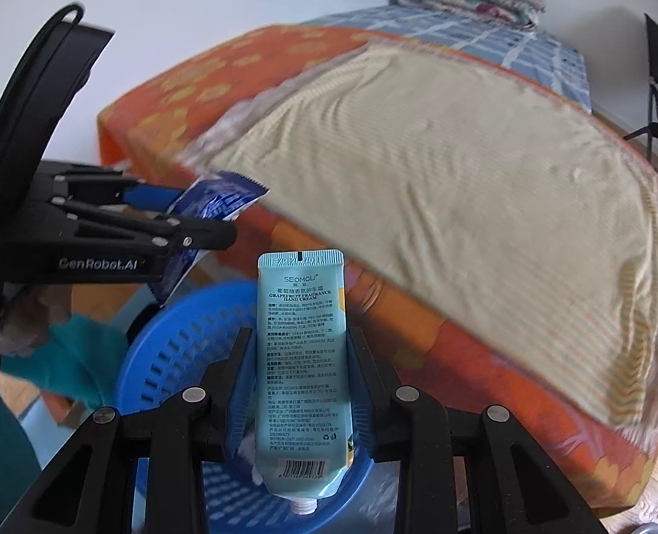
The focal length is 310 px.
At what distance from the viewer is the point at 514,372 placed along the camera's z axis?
0.183 metres

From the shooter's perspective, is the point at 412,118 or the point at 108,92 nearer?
the point at 412,118

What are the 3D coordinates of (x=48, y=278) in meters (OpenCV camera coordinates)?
(-0.104, 0.005, 0.079)

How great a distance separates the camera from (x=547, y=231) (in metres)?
0.235

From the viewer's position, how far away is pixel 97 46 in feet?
0.205

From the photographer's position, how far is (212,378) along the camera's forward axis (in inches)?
3.34

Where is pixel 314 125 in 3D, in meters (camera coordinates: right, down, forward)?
(-0.014, -0.164, 0.330)

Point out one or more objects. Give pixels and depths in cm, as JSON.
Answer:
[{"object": "basket", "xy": [167, 355], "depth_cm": 29.8}, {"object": "wrapper", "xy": [217, 201], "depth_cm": 17.5}, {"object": "light blue hand cream tube", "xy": [301, 366], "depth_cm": 10.8}]

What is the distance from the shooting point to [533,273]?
216 millimetres

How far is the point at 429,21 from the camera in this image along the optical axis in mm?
823

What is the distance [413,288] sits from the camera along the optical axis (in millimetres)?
220

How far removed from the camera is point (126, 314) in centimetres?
55.1

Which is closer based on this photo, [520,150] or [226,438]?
[226,438]

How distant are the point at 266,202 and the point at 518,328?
0.240 m

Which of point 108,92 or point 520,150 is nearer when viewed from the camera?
point 520,150

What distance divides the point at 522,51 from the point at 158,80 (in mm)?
1110

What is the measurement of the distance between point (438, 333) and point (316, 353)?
0.127 m

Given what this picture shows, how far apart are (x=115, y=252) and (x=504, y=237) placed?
10.74 inches
